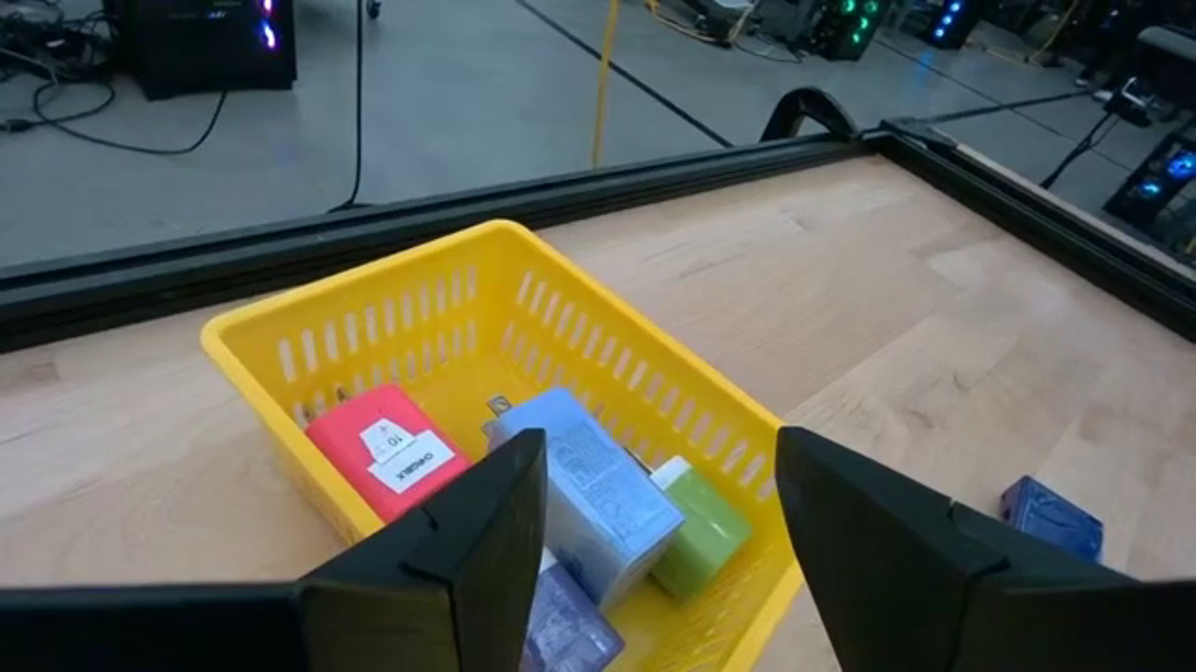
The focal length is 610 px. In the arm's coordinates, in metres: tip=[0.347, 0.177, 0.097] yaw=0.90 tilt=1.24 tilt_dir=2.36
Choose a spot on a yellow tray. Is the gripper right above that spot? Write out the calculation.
Yellow tray: at (471, 318)
Where the gripper would land: (558, 626)
Offset right in the image ≈ -0.041 m
Offset up in the image ≈ 0.113 m
Image right, in the arm's axes = (cos(yaw), sin(yaw)) = (cos(0.90), sin(0.90)) = (0.622, 0.783)
Image up, in the arm's axes = (-sin(yaw), cos(yaw)) = (-0.783, 0.622)
Move = offset right · image right + offset up · image up = -0.041 · (0.622, 0.783) + 0.113 · (-0.783, 0.622) = (-0.114, 0.038) m
New position = tip + move = (0.347, 0.177) + (-0.114, 0.038) = (0.233, 0.215) m
Length of the move = √((-0.114)² + 0.038²) = 0.120 m
Lined up (within 0.02 m)? 0.120 ≥ 0.02, so no
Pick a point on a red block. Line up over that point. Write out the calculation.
Red block: at (376, 435)
Where the gripper would land: (558, 626)
Offset right in the image ≈ -0.059 m
Offset up in the image ≈ 0.045 m
Image right, in the arm's axes = (cos(yaw), sin(yaw)) = (cos(0.90), sin(0.90)) = (0.622, 0.783)
Image up, in the arm's axes = (-sin(yaw), cos(yaw)) = (-0.783, 0.622)
Move = offset right · image right + offset up · image up = -0.059 · (0.622, 0.783) + 0.045 · (-0.783, 0.622) = (-0.072, -0.018) m
New position = tip + move = (0.347, 0.177) + (-0.072, -0.018) = (0.275, 0.159) m
Length of the move = √((-0.072)² + (-0.018)²) = 0.074 m
Lined up already (within 0.02 m)? 0.074 ≥ 0.02, so no
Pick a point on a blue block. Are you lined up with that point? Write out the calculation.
Blue block: at (1036, 510)
Where the gripper would land: (558, 626)
Offset right in the image ≈ 0.199 m
Offset up in the image ≈ 0.075 m
Image right, in the arm's axes = (cos(yaw), sin(yaw)) = (cos(0.90), sin(0.90)) = (0.622, 0.783)
Image up, in the arm's axes = (-sin(yaw), cos(yaw)) = (-0.783, 0.622)
Move = offset right · image right + offset up · image up = 0.199 · (0.622, 0.783) + 0.075 · (-0.783, 0.622) = (0.065, 0.202) m
New position = tip + move = (0.347, 0.177) + (0.065, 0.202) = (0.412, 0.379) m
Length of the move = √(0.065² + 0.202²) = 0.212 m
Lined up (within 0.02 m)? 0.212 ≥ 0.02, so no
